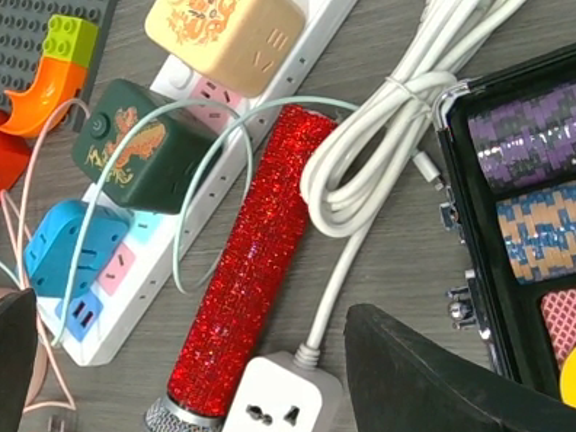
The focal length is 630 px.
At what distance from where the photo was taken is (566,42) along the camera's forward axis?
333mm

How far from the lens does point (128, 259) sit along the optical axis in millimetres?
401

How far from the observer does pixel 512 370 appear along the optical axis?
0.957 feet

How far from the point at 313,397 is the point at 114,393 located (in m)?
0.169

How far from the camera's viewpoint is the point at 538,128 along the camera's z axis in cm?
29.0

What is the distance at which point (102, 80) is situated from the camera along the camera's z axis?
467 mm

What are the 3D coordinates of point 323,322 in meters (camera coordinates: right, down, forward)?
(0.019, 0.060, 0.360)

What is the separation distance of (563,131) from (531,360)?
0.328 ft

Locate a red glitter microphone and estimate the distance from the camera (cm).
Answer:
[243, 271], 35.5 cm

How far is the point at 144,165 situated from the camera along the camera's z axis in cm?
33.1

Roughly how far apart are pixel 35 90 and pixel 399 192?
0.927ft

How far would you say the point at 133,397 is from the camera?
1.391ft

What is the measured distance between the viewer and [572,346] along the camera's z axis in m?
0.295

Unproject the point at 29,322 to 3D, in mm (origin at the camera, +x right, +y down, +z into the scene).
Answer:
(-61, 25, 140)

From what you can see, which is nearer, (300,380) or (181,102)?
(181,102)

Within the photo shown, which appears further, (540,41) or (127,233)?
(127,233)

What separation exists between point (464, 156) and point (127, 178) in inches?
6.71

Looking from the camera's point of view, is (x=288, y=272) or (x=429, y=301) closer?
(x=429, y=301)
